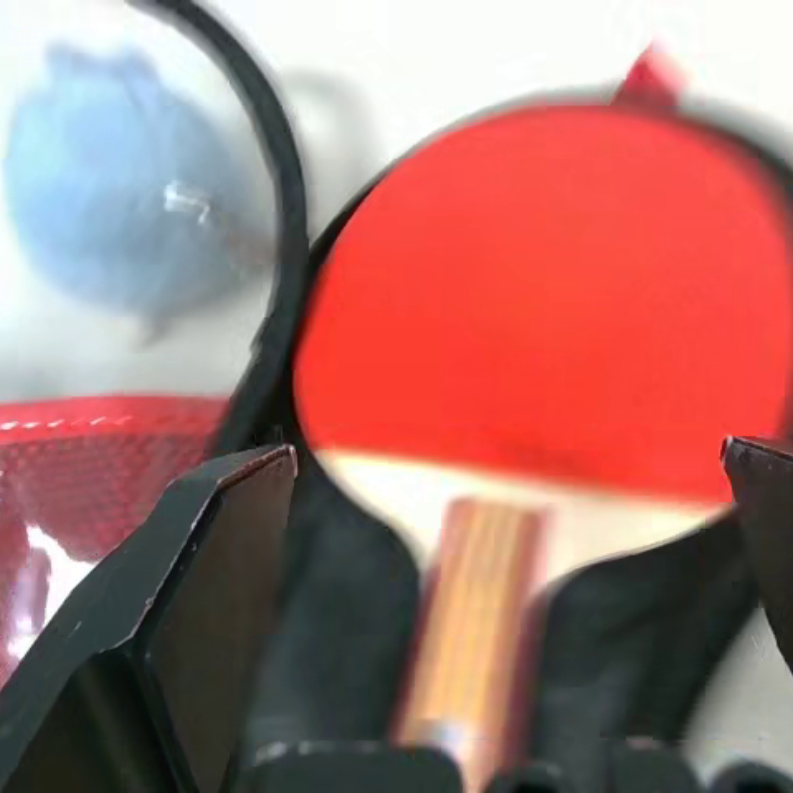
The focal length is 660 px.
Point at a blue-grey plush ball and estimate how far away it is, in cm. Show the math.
Position in the image: (104, 136)
Edge pixels: (113, 308), (140, 55)
Span in pixels = √((140 - 113)² + (308 - 55)²) = 254 px
Actual span ≈ 7.7 cm
Distance = focal length · actual span / span in pixels = 660 · 7.7 / 254 = 20.0 cm
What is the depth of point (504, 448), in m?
0.176
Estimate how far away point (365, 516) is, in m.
0.181
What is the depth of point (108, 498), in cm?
20.0
